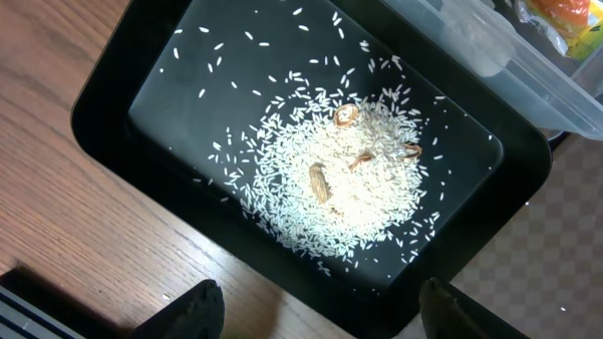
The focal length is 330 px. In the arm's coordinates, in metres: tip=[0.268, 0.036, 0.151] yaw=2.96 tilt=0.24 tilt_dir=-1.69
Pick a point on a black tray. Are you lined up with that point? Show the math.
Black tray: pixel (152, 148)
Where the gripper would land: (320, 184)
Error right in the image ≈ -0.130 m
Error up in the image ≈ 0.022 m
Image right, in the arm's axes = (cos(yaw), sin(yaw)) = (cos(2.96), sin(2.96)) = (-0.984, 0.181)
Image up, in the arm's axes = (-sin(yaw), cos(yaw)) = (-0.181, -0.984)
Move = error right * image right + error up * image up = -0.130 * (-0.984, 0.181) + 0.022 * (-0.181, -0.984) = (0.124, -0.045) m
Target = tip + move = (0.268, 0.036) + (0.124, -0.045) = (0.392, -0.009) m
Distance to move = sqrt(0.124^2 + (-0.045)^2) = 0.132 m
Lined up (within 0.02 m)? 0.132 >= 0.02, so no
